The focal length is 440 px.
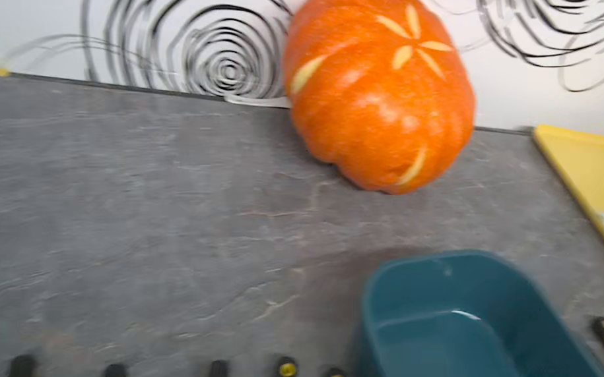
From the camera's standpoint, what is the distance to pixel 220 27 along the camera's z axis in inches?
20.91

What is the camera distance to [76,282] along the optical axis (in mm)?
345

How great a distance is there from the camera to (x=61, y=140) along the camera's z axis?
43.8 cm

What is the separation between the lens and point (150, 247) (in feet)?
1.243

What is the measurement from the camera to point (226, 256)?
1.279 ft

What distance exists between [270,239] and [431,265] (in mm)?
145

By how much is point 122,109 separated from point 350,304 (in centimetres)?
31.2

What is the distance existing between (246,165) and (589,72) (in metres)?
0.578

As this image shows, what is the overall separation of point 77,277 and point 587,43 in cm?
72.1

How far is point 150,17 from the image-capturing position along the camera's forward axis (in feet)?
1.673

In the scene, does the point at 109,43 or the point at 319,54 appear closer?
the point at 319,54

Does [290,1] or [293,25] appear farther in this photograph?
[290,1]

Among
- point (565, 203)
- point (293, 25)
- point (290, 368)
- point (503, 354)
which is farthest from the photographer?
point (565, 203)

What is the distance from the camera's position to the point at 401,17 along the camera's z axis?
44.3 cm

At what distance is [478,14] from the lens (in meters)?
0.579

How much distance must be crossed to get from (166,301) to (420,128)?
0.255 meters

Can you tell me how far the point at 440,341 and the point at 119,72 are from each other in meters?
0.451

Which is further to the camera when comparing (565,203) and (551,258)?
(565,203)

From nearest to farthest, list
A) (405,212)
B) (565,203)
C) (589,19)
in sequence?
(405,212) → (565,203) → (589,19)

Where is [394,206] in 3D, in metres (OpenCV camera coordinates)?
(0.103, 0.017, 0.486)

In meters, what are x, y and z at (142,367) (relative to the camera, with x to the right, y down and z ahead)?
(-0.105, 0.111, 0.314)

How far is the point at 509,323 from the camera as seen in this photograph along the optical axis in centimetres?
37.2

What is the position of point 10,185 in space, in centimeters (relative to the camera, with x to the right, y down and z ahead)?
(-24.3, -0.4, 39.1)
